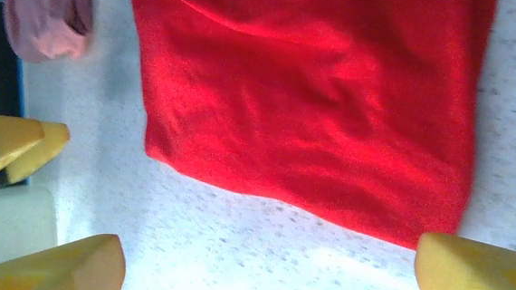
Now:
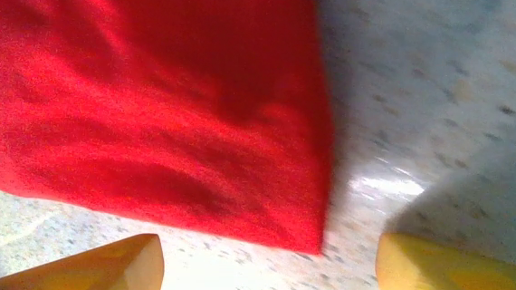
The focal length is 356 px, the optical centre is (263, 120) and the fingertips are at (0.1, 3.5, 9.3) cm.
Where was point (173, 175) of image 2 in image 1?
[365, 194]
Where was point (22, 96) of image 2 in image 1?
[298, 135]
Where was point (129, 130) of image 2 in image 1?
[351, 163]
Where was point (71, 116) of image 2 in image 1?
[321, 149]
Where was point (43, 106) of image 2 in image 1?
[309, 141]
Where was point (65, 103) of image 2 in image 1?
[323, 142]
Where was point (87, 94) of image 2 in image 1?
[340, 141]
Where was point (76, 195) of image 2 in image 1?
[300, 197]
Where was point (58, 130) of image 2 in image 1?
[309, 154]
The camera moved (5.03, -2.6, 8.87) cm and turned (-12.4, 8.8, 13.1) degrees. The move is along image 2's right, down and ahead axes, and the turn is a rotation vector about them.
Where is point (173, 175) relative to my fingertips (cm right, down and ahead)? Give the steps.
In image 1: (365, 194)
Lens distortion: small
With the camera's turn undone = (365, 194) rotated by (12.4, -8.8, -13.1) degrees = (312, 98)
Shift in x = 312 − 173 = 139 px
Pixels from centre = 312 − 263 = 49 px
Depth = (focal length × move right − pixels from centre × move ahead) / shift = (356 × 5.03 − 49 × 8.87) / 139 = (1790.68 − 434.63) / 139 = 1356.05 / 139 = 9.8 cm
Right of the camera = (x − centre x) × depth / focal length = (173 − 263) × 9.8 / 356 = -2.5 cm
Down from the camera = (y − centre y) × depth / focal length = (175 − 120) × 9.8 / 356 = 1.5 cm
From the fingertips = (right, down, depth) − fingertips = (-2.5, 1.5, 9.8) − (0.1, 3.5, 9.3) = (-2.6, -2.0, 0.5) cm
If I closed now, would that point be between the fingertips? maybe
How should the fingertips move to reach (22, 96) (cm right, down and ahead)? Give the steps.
In image 1: (298, 135)
Lens distortion: small
With the camera's turn undone = (298, 135) rotated by (12.4, -8.8, -13.1) degrees = (237, 56)
Shift in x = 237 − 22 = 215 px
Pixels from centre = 237 − 263 = -26 px
Depth = (focal length × move right − pixels from centre × move ahead) / shift = (356 × 5.03 − (-26) × 8.87) / 215 = (1790.68 − (-230.62)) / 215 = 2021.3 / 215 = 9.4 cm
Right of the camera = (x − centre x) × depth / focal length = (22 − 263) × 9.4 / 356 = -6.4 cm
Down from the camera = (y − centre y) × depth / focal length = (96 − 120) × 9.4 / 356 = -0.6 cm
From the fingertips = (right, down, depth) − fingertips = (-6.4, -0.6, 9.4) − (0.1, 3.5, 9.3) = (-6.5, -4.1, 0.1) cm
If I closed now, would that point be between the fingertips? no
